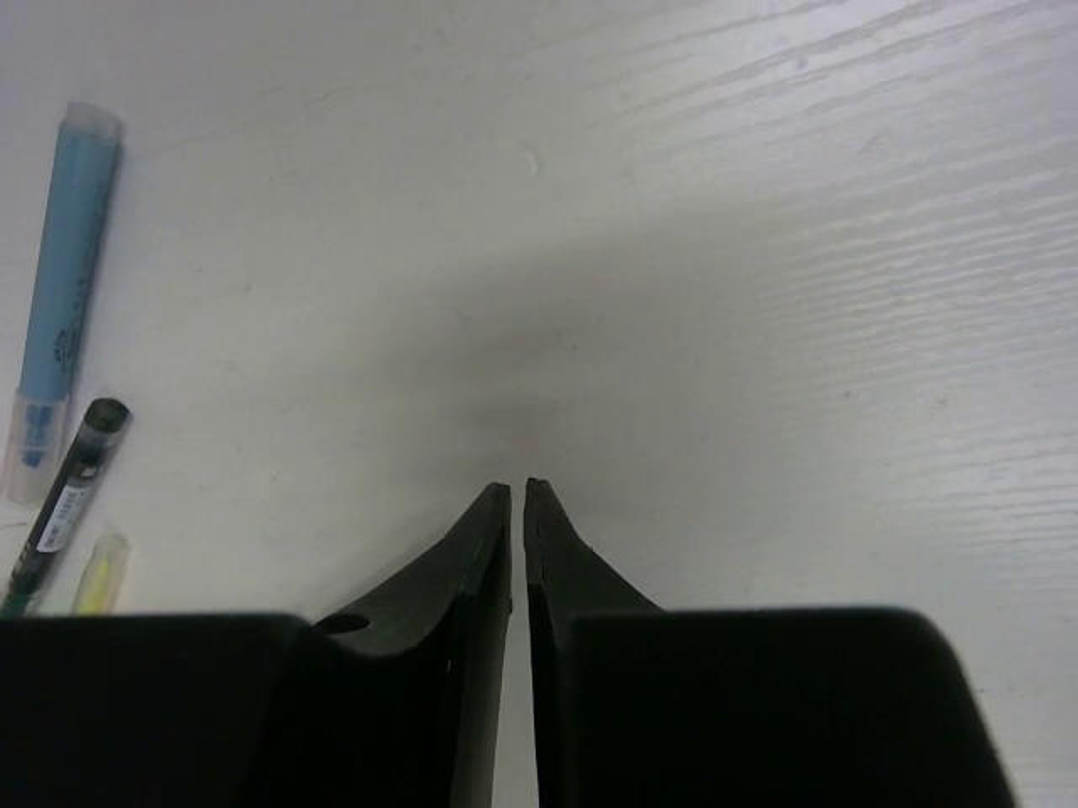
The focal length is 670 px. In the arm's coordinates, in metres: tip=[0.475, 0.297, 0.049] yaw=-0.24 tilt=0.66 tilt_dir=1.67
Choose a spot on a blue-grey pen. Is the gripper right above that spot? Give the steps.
Blue-grey pen: at (88, 142)
Spot straight below the gripper: (536, 471)
Error right in the picture: about -0.104 m
Error up in the picture: about 0.080 m
Picture right, in the arm's axes = (cos(yaw), sin(yaw)) = (cos(-0.24), sin(-0.24)) = (0.971, -0.238)
Picture up, in the arm's axes = (-sin(yaw), cos(yaw)) = (0.238, 0.971)
Move = error right * picture right + error up * picture up = -0.104 * (0.971, -0.238) + 0.080 * (0.238, 0.971) = (-0.082, 0.102) m
Goal = tip + move = (0.475, 0.297) + (-0.082, 0.102) = (0.393, 0.399) m
Length of the move = sqrt((-0.082)^2 + 0.102^2) = 0.131 m
Lined up (within 0.02 m)? 0.131 >= 0.02, so no
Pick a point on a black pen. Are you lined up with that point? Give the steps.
Black pen: at (106, 416)
Spot straight below the gripper: (536, 471)
Error right in the picture: about -0.121 m
Error up in the picture: about 0.010 m
Picture right, in the arm's axes = (cos(yaw), sin(yaw)) = (cos(-0.24), sin(-0.24)) = (0.971, -0.238)
Picture up, in the arm's axes = (-sin(yaw), cos(yaw)) = (0.238, 0.971)
Move = error right * picture right + error up * picture up = -0.121 * (0.971, -0.238) + 0.010 * (0.238, 0.971) = (-0.115, 0.039) m
Goal = tip + move = (0.475, 0.297) + (-0.115, 0.039) = (0.360, 0.336) m
Length of the move = sqrt((-0.115)^2 + 0.039^2) = 0.121 m
Lined up (within 0.02 m)? 0.121 >= 0.02, so no
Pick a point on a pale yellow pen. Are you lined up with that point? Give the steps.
Pale yellow pen: at (103, 576)
Spot straight below the gripper: (536, 471)
Error right in the picture: about -0.137 m
Error up in the picture: about -0.044 m
Picture right, in the arm's axes = (cos(yaw), sin(yaw)) = (cos(-0.24), sin(-0.24)) = (0.971, -0.238)
Picture up, in the arm's axes = (-sin(yaw), cos(yaw)) = (0.238, 0.971)
Move = error right * picture right + error up * picture up = -0.137 * (0.971, -0.238) + (-0.044) * (0.238, 0.971) = (-0.143, -0.010) m
Goal = tip + move = (0.475, 0.297) + (-0.143, -0.010) = (0.332, 0.287) m
Length of the move = sqrt((-0.143)^2 + (-0.010)^2) = 0.143 m
Lined up (within 0.02 m)? 0.143 >= 0.02, so no
